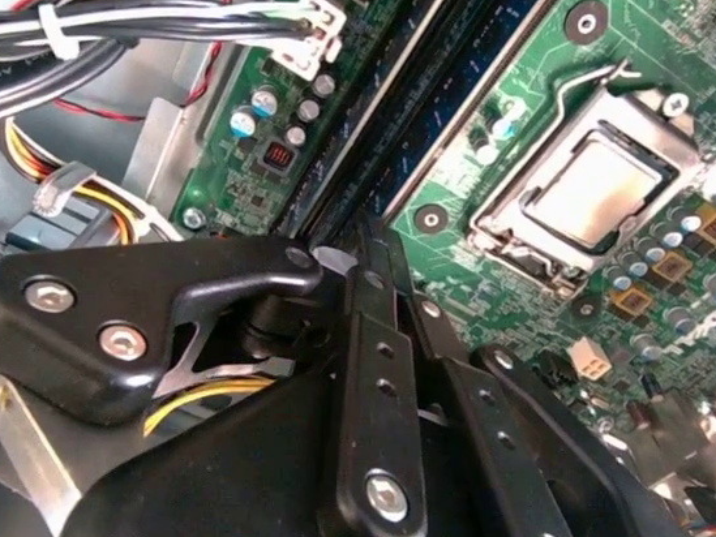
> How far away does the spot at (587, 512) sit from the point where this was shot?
9.6 centimetres.
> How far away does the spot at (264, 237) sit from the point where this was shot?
11.6 centimetres.
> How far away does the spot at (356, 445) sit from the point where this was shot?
7.0 centimetres.
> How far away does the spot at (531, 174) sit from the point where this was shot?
17.2 centimetres.
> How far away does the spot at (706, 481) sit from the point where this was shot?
20.5 centimetres.
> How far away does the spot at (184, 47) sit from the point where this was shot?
16.6 centimetres.
